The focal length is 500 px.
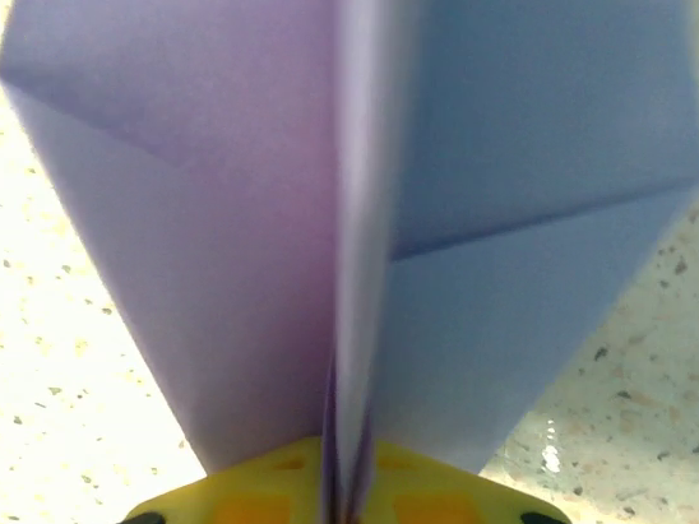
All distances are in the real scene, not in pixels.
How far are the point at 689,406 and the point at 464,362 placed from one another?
0.133 ft

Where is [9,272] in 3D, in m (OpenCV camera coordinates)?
(-0.079, 0.002, 0.112)

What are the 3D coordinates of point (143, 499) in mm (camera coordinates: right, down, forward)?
(-53, 60, 123)

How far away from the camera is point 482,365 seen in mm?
86

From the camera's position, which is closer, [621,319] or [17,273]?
[621,319]

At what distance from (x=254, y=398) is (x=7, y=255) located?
74mm

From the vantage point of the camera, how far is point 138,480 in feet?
0.399

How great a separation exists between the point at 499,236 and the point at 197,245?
0.140 ft

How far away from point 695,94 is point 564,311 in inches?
1.44

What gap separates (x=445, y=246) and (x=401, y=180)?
0.46 inches

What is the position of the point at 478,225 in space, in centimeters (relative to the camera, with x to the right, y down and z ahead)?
(1.9, -0.5, 7.3)

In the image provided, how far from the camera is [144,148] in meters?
0.060

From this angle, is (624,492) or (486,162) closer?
(486,162)

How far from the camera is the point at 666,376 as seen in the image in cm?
8.7

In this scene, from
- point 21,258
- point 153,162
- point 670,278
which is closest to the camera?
point 153,162

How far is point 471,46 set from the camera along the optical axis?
68mm

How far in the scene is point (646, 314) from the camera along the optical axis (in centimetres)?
8.5

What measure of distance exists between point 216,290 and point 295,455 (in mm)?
30

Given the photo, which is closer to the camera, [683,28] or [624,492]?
[683,28]

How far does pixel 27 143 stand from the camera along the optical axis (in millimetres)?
101

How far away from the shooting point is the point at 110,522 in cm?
12.8

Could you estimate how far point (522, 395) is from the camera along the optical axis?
0.300 ft

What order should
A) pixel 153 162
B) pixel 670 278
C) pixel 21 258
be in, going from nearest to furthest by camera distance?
pixel 153 162 < pixel 670 278 < pixel 21 258
